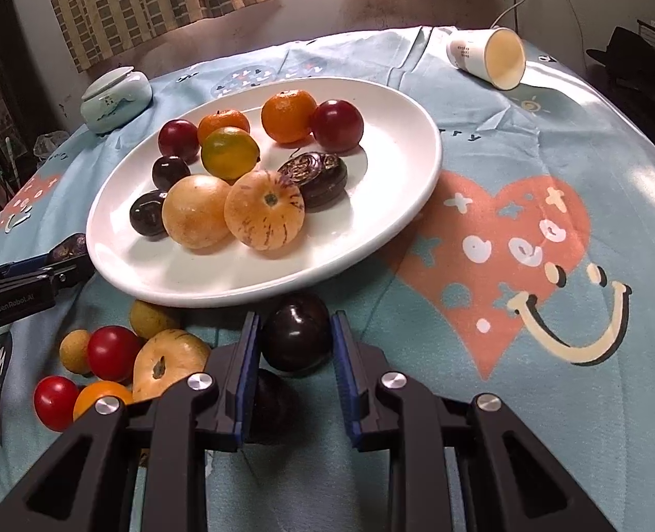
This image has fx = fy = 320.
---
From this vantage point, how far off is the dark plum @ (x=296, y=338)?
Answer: 112 mm.
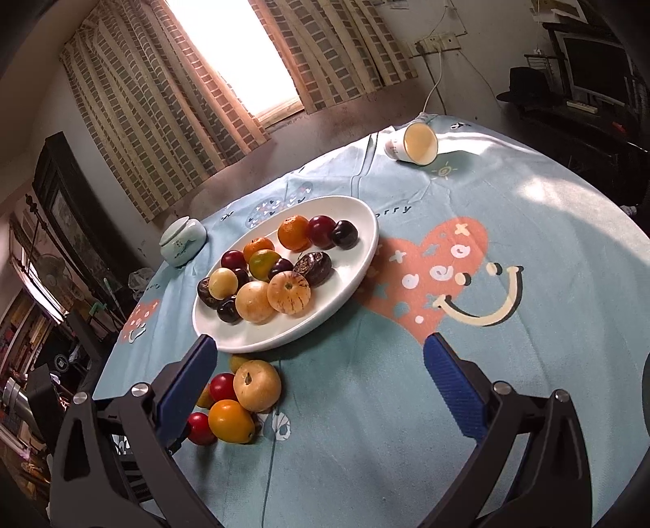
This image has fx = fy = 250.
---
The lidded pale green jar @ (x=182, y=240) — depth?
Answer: Close to 538 mm.
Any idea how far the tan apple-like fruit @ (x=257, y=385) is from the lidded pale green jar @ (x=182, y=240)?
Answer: I get 487 mm.
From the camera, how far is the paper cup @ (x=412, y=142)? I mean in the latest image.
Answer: Looks like 342 mm.
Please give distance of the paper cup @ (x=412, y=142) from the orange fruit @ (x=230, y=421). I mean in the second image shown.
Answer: Just about 423 mm.
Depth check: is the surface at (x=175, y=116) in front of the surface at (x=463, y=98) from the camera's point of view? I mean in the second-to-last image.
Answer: No
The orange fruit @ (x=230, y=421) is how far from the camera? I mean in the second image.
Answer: 159 mm or so.
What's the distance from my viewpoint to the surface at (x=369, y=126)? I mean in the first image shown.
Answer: That's 238 mm.
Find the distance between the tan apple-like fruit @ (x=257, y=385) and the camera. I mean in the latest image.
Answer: Approximately 177 mm.
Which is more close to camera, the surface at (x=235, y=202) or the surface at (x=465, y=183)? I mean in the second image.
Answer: That's the surface at (x=465, y=183).
